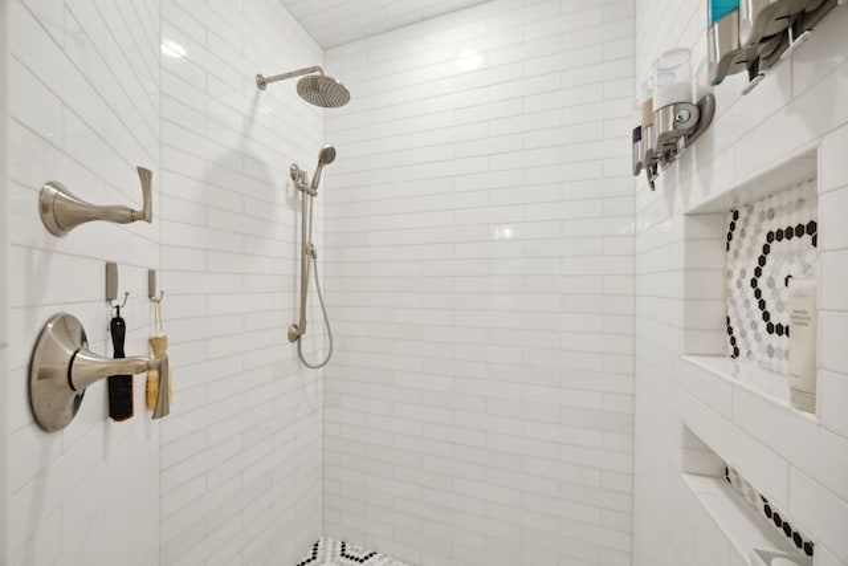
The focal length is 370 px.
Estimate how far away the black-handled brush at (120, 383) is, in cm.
84.6
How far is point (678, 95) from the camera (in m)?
0.942
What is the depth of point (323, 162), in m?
1.822
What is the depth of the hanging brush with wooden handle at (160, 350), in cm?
111.4
